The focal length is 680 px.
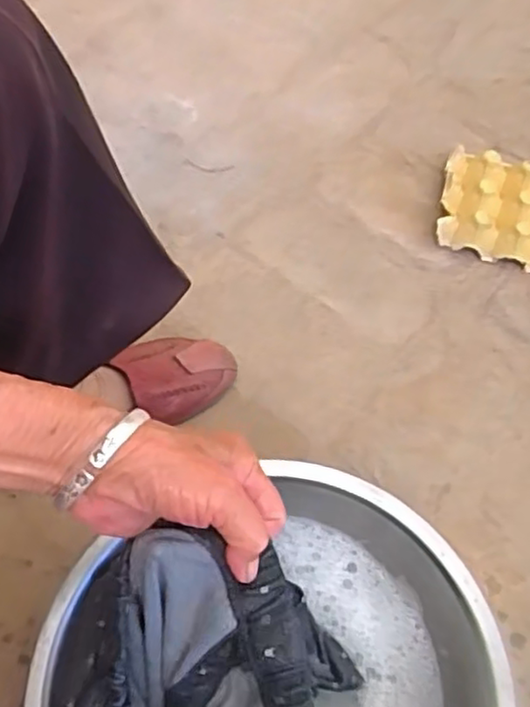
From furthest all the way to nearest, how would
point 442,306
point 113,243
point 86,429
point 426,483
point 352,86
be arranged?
point 352,86 > point 442,306 > point 426,483 > point 113,243 > point 86,429

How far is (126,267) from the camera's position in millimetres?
491

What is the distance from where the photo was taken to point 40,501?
62.9 centimetres

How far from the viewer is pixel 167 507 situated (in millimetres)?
315

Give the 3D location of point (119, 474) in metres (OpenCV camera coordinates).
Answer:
(-0.067, 0.056, 0.310)

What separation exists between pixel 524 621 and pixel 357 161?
0.56 metres

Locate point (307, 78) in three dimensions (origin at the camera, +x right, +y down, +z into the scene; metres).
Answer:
(0.058, -0.368, 0.926)

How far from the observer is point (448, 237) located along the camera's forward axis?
0.80 m

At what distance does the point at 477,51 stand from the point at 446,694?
2.723 ft

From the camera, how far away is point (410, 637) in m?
0.57

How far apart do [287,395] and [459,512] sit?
209 mm

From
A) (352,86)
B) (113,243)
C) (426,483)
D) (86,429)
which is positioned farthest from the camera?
(352,86)

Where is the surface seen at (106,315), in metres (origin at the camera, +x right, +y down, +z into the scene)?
(-0.119, -0.028, 0.509)

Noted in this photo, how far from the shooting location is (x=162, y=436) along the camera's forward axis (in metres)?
0.32

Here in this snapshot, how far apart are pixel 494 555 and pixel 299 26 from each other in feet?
2.47

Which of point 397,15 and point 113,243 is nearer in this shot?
point 113,243

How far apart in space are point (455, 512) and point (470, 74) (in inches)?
24.49

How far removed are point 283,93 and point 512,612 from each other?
687 millimetres

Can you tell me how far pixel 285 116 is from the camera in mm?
897

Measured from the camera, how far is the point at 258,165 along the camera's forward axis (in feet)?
2.80

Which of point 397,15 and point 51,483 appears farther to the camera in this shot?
point 397,15

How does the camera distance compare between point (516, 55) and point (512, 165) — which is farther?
point (516, 55)

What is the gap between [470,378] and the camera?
0.73 meters
